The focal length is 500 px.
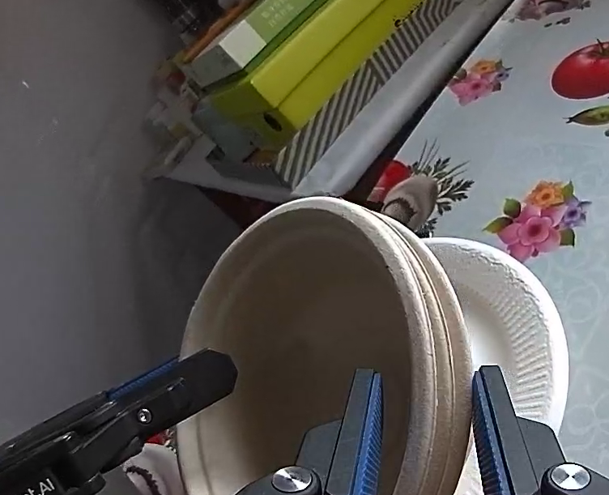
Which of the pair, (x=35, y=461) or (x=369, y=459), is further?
(x=35, y=461)

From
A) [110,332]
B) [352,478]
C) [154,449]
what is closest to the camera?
[352,478]

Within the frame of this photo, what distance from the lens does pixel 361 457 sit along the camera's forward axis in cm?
8.8

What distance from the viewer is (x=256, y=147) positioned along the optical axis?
0.614 meters

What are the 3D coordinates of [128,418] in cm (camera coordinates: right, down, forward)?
(-6.3, 5.7, 15.7)

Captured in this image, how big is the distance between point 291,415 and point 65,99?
3.255 feet

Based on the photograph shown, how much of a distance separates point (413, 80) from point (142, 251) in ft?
2.616

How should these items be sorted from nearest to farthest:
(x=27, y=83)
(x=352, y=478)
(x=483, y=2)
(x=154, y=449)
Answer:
(x=352, y=478) < (x=154, y=449) < (x=483, y=2) < (x=27, y=83)

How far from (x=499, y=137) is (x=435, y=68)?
0.193m

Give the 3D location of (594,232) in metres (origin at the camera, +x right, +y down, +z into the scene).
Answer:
(0.140, -0.008, 0.213)

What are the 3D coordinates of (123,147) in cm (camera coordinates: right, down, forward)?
(-40.3, -21.2, 102.9)

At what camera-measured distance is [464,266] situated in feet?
0.770

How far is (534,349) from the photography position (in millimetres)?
180

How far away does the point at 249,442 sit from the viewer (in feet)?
0.631

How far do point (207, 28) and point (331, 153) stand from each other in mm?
593

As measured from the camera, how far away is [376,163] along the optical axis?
46.3cm

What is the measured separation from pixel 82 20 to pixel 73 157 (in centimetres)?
29.3

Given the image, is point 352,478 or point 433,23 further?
point 433,23

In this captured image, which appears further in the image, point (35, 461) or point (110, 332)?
point (110, 332)

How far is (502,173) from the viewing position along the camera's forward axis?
11.33 inches

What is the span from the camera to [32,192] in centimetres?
96.1

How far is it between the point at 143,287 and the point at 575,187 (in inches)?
39.91

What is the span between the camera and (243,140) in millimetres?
617
